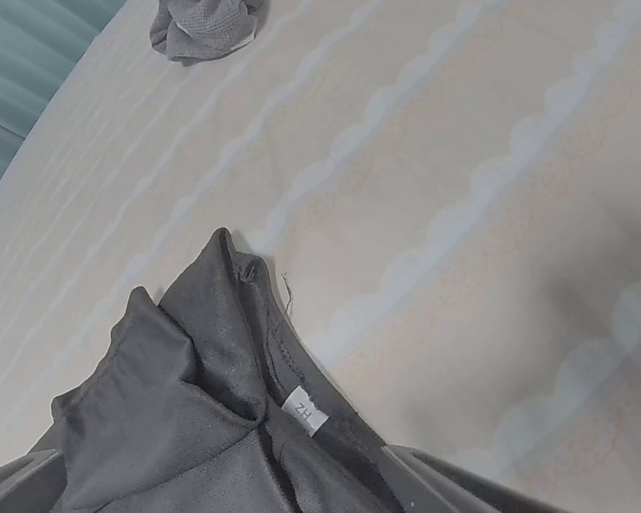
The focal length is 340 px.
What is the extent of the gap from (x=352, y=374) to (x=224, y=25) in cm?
29.5

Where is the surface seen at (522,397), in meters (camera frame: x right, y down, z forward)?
(0.073, 0.046, 0.113)

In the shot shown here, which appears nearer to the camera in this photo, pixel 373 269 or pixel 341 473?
pixel 341 473

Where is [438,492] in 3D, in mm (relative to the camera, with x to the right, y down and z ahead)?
(30, 51, 69)

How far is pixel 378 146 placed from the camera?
18.2 centimetres

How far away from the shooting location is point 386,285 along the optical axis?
0.502 ft

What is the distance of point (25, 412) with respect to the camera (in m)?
0.251

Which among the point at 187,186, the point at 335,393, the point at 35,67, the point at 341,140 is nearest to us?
the point at 335,393

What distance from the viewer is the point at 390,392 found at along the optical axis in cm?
13.4

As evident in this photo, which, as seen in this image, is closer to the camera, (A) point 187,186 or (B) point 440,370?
(B) point 440,370

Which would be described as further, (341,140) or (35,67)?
(35,67)

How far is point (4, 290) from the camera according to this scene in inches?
16.54

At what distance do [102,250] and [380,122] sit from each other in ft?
0.854

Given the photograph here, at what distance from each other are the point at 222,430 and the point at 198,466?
0.027 meters

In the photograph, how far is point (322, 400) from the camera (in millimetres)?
139

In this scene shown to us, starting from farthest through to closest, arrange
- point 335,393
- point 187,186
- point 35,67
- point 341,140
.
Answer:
point 35,67
point 187,186
point 341,140
point 335,393

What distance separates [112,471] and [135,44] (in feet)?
2.143

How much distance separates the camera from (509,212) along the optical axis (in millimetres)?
141

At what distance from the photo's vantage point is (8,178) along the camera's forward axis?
2.695 ft

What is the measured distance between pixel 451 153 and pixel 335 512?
0.517 ft

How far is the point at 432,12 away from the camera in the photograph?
19.9cm

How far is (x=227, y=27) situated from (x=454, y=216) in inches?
10.04

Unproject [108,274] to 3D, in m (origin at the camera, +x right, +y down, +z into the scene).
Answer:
(-0.181, 0.013, 0.259)
